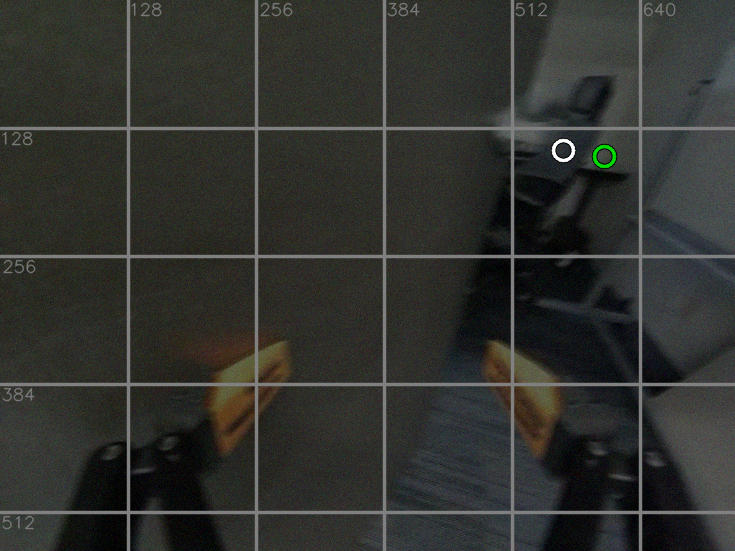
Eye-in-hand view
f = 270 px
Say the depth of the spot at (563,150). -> 5.1 ft.
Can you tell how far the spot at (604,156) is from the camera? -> 7.6 ft.
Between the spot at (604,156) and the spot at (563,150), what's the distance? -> 4.0 ft.
